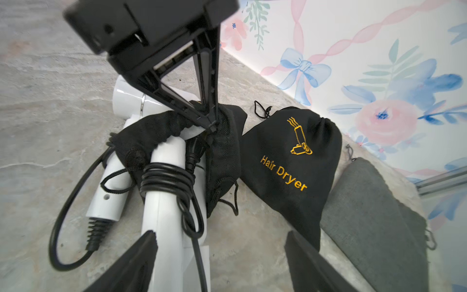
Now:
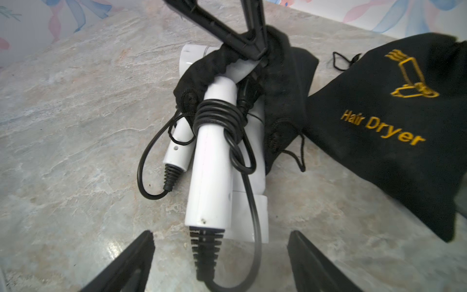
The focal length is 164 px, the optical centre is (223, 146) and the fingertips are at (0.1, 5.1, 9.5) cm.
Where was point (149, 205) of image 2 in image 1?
[61, 275]
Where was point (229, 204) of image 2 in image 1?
[182, 274]
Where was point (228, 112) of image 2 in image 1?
[180, 178]
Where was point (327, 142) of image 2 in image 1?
[251, 181]
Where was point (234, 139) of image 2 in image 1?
[186, 205]
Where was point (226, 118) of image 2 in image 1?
[179, 186]
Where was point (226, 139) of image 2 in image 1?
[178, 207]
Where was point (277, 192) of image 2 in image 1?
[214, 231]
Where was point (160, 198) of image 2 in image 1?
[81, 264]
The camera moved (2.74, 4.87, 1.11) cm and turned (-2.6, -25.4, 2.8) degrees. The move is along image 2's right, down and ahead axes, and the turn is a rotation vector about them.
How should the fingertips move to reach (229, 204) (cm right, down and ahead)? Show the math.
Match in image 1: (182, 274)
Lens distortion: small, but non-square pixels can throw off triangulation
Depth ≈ 12.3 cm
Right of the camera ≈ 0.4 cm
Down from the camera ≈ 4.1 cm
From the fingertips = (right, down, depth) - fingertips = (0.4, 4.1, 12.3) - (0.1, 5.1, 9.5) = (0.3, -1.0, 2.8) cm
Between the fingers? no
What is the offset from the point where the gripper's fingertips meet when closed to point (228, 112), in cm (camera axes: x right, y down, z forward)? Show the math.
Match in image 1: (180, 178)
Lens distortion: small
Without the rotation = (180, 178) rotated by (2.6, 25.4, -2.8) degrees = (255, 170)
Parallax in y = 170 - 112 = 58 px
Pixels from centre = 170 - 146 = 24 px
Depth = (focal length · move down - pixels from centre · move ahead) / parallax = (164 · 4.87 - 24 · 1.11) / 58 = (798.68 - 26.64) / 58 = 772.04 / 58 = 13.3 cm
Right of the camera ≈ 0.4 cm
Down from the camera ≈ -2.6 cm
From the fingertips = (right, down, depth) - fingertips = (0.4, -2.6, 13.3) - (0.1, 5.1, 9.5) = (0.3, -7.7, 3.8) cm
Between the fingers? no
